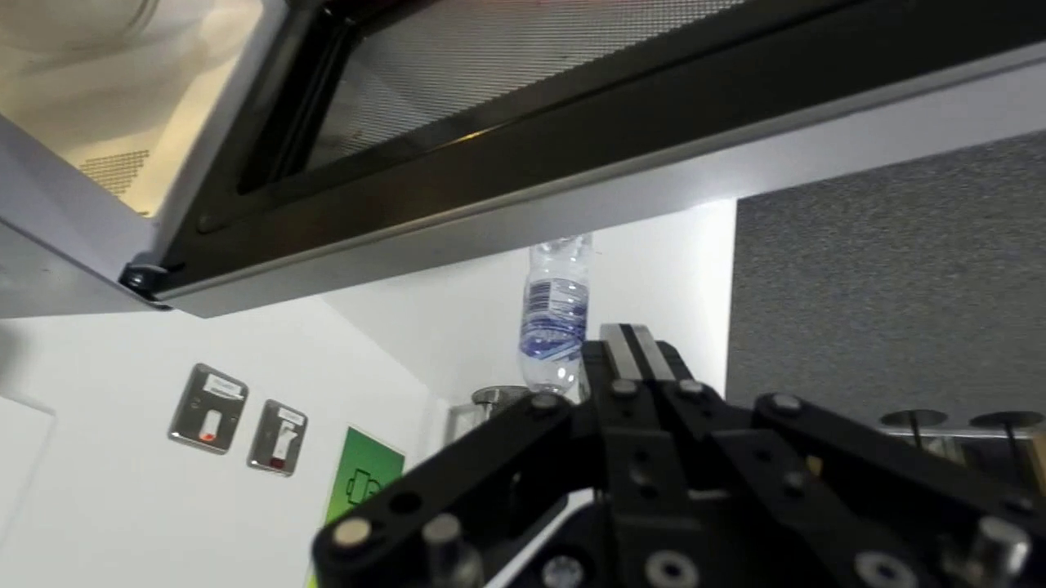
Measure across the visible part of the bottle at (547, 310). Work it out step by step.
True size ~ 7.1 cm
Edge pixels: (523, 308), (586, 315)
Apparent size = sqrt((586 - 523)**2 + (315 - 308)**2) = 63 px
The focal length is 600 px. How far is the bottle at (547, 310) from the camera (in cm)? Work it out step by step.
Distance from the camera = focal length * true size / apparent size = 600 * 7.1 / 63 = 67.6 cm
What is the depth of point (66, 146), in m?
0.424
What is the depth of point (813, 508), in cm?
8.9
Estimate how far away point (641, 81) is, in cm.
17.4
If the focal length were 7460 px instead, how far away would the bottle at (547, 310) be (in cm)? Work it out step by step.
Distance from the camera = focal length * true size / apparent size = 7460 * 7.1 / 63 = 840.7 cm
